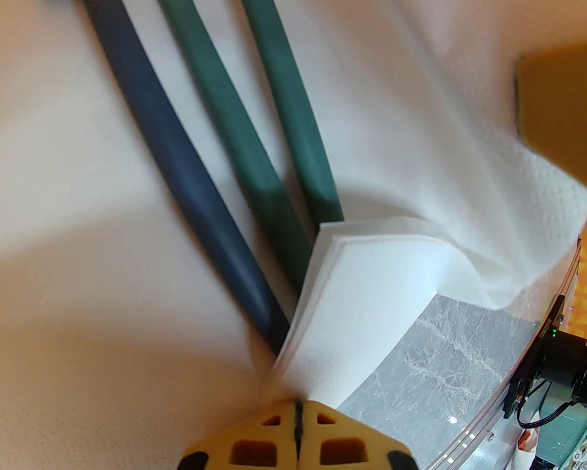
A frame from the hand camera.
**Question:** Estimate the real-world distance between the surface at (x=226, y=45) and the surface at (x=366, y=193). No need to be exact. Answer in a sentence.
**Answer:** The distance from the surface at (x=226, y=45) to the surface at (x=366, y=193) is 5 cm.

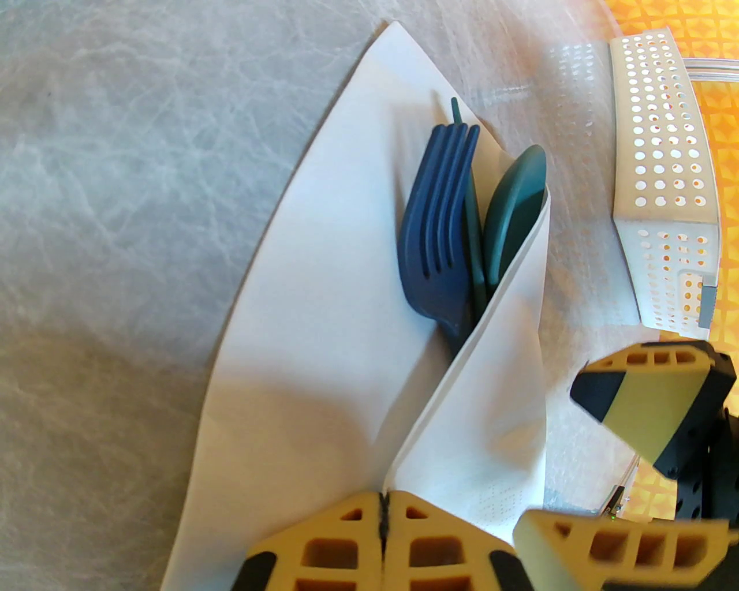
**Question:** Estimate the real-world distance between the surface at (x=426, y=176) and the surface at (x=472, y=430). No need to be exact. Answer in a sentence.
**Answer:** The distance from the surface at (x=426, y=176) to the surface at (x=472, y=430) is 7 cm.

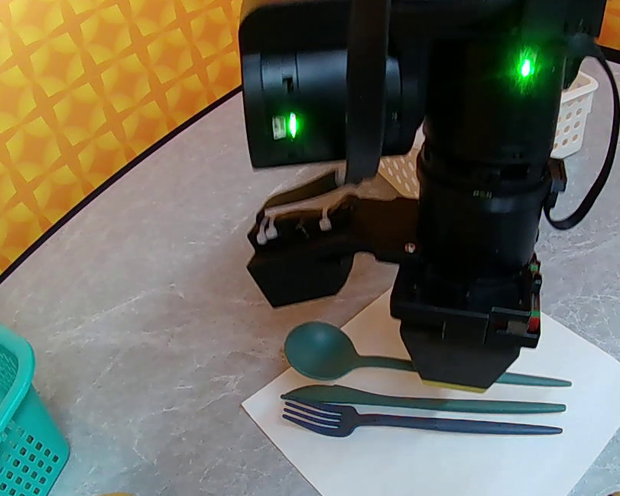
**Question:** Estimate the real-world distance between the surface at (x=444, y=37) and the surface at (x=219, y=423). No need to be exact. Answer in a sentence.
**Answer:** The distance from the surface at (x=444, y=37) to the surface at (x=219, y=423) is 29 cm.

